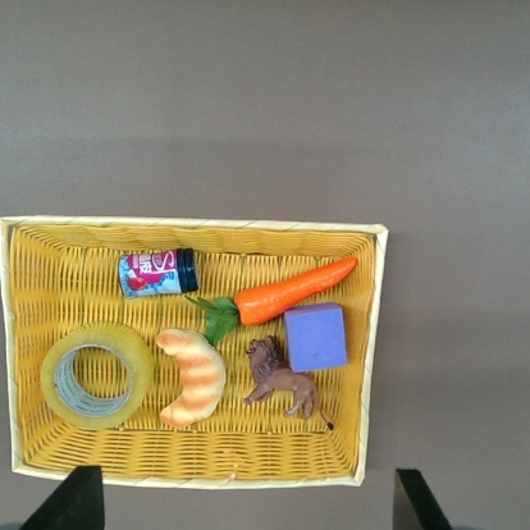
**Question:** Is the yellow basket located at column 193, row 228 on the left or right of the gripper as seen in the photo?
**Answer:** left

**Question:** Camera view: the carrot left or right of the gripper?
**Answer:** right

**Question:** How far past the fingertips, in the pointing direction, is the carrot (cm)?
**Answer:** 37.5

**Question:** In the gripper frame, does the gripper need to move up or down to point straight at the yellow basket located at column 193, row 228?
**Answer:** up

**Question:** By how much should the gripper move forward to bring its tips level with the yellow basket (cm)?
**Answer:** 32.0

